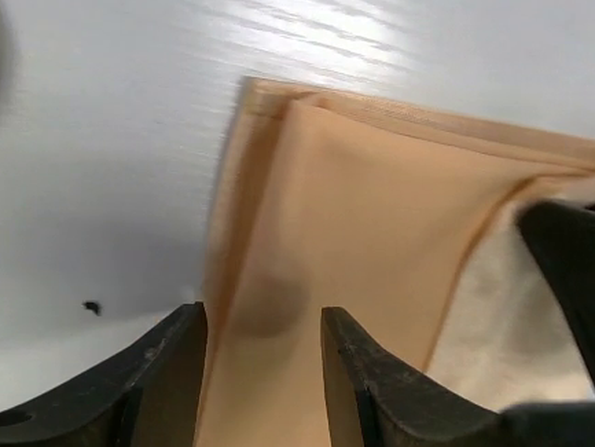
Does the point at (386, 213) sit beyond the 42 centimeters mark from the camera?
No
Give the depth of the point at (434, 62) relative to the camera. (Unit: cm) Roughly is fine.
16
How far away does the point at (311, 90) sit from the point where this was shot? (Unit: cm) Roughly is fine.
15
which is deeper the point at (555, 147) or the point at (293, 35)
point at (555, 147)
